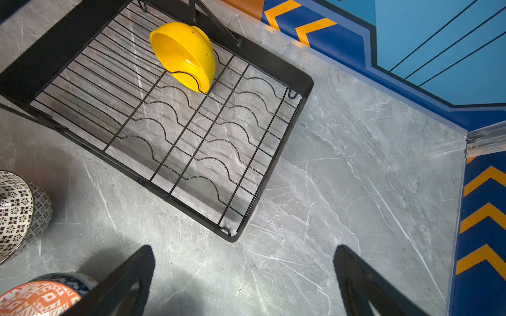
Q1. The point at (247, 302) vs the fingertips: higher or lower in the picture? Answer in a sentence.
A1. The point at (247, 302) is lower in the picture.

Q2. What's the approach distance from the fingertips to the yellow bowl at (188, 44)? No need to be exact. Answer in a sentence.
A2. Along the gripper's pointing direction, the yellow bowl lies ahead of the fingertips by 9 inches.

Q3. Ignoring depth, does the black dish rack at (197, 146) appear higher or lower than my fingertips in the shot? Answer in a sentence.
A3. The black dish rack at (197, 146) is higher in the shot.

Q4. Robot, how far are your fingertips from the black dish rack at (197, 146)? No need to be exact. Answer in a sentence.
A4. The black dish rack is located 10 inches from the end effector's fingertips.

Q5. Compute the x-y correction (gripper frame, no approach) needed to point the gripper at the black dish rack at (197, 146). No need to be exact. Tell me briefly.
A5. It's 3 inches to the left and 2 inches down.

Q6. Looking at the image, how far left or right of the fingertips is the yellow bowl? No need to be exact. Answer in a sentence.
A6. The TCP must translate sideways to align with the yellow bowl, by 3 inches to the left.

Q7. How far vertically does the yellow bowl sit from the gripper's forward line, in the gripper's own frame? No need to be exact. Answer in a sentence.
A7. The TCP, moving up or down in the tool frame to center on the yellow bowl, needs to go 4 inches up.

